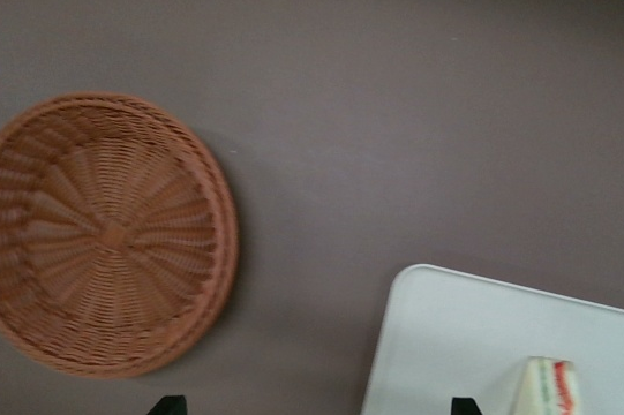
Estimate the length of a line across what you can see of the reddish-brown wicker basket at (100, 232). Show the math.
Actual size ≈ 28.5 cm
Edge pixels: (111, 96), (111, 376)
Size in the image = 376 - 96 = 280 px
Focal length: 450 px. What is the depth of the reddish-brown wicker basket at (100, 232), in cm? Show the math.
Depth = focal length * actual size / size in the image = 450 * 28.5 / 280 = 45.8 cm
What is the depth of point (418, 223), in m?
0.50
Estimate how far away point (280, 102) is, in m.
0.49
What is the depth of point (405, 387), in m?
0.51
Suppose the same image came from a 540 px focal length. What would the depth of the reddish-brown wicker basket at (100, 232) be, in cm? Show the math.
Depth = focal length * actual size / size in the image = 540 * 28.5 / 280 = 55.0 cm
